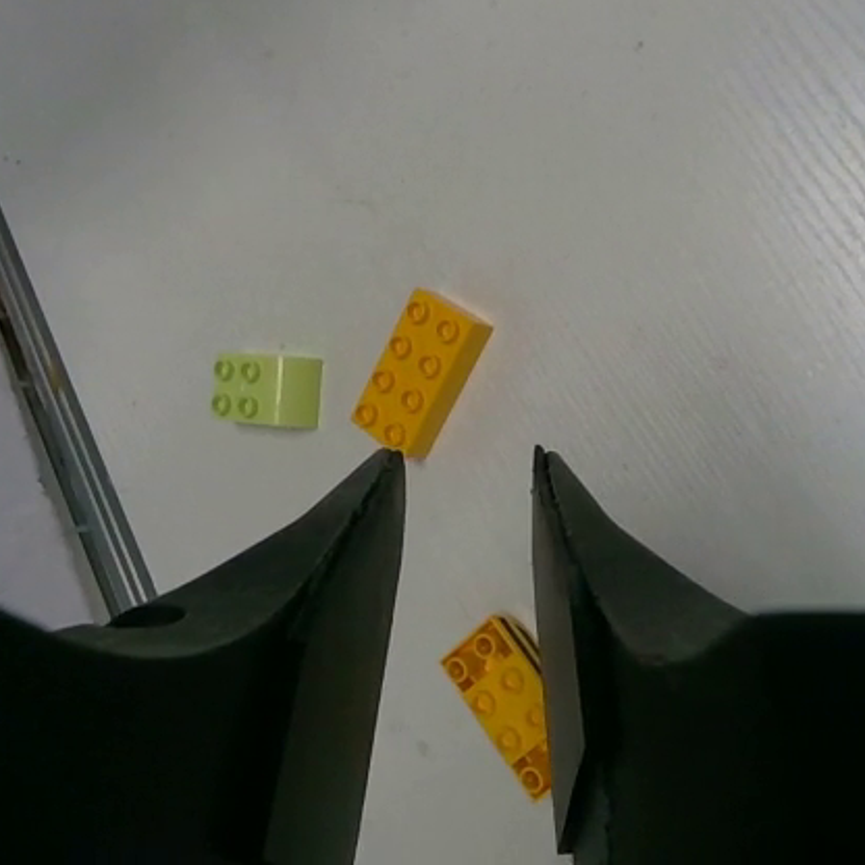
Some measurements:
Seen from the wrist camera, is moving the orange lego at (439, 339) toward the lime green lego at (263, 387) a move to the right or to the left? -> Left.
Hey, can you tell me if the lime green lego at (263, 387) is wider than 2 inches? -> No.
